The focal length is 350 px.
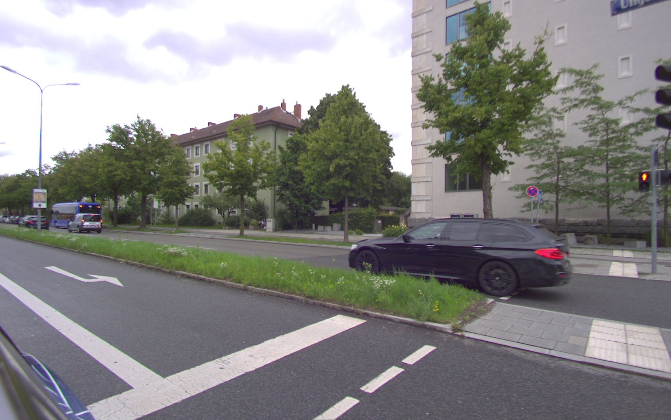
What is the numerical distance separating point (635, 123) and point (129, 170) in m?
42.1

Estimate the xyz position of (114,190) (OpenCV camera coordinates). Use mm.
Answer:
(-26881, -2236, 43456)

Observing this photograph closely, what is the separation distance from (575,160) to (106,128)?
40962mm

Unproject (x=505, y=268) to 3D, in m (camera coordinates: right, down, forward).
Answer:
(3.33, 1.11, 6.62)

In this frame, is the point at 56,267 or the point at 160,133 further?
the point at 160,133

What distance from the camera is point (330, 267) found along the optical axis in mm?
10957

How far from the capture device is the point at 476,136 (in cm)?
1419

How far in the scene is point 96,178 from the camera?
40699mm

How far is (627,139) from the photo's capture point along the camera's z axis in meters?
18.8

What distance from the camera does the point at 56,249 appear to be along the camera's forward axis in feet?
51.9

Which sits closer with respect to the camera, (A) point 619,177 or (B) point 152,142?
(A) point 619,177

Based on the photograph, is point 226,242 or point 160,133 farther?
point 160,133

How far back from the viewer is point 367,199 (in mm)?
33398

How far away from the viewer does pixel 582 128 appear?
17.7 meters

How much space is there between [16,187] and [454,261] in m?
95.5

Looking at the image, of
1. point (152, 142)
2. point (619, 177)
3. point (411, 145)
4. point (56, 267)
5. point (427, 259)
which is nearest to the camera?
point (427, 259)

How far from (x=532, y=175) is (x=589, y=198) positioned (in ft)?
19.0

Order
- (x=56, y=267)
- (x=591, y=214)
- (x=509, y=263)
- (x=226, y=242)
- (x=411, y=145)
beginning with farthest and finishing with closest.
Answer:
(x=411, y=145) > (x=226, y=242) > (x=591, y=214) > (x=56, y=267) > (x=509, y=263)

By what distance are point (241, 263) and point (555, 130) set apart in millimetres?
22675

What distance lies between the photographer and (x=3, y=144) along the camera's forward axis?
43.2 meters

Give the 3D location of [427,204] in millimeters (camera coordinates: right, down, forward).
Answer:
(7785, -341, 27999)

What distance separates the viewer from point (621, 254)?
18.6ft

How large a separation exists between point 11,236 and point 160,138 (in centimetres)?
1632
